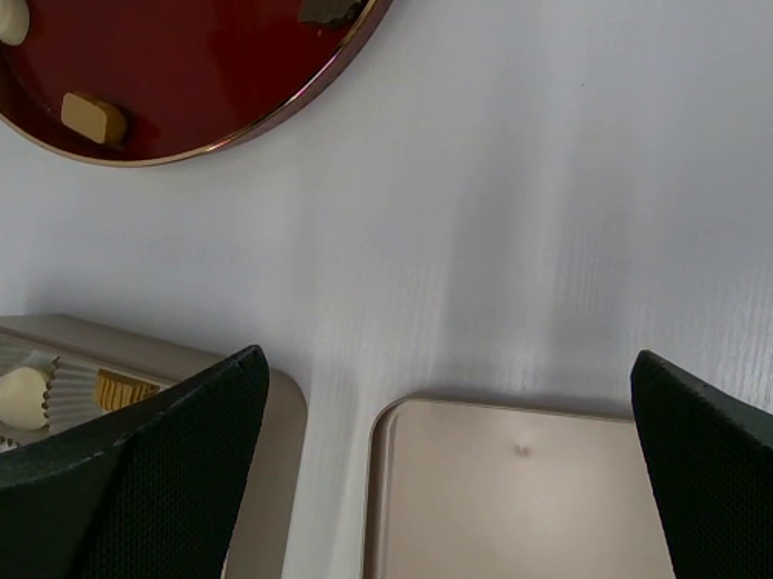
Compute the distance along the gripper's forward axis from the finger tips to the tray at (190, 39). (Unit: centimetres) No need to be exact. Answer: 22 cm
What lateral correction lines the TCP up with the tray at (190, 39) (centimetres)? No need to be exact. Answer: left 14 cm
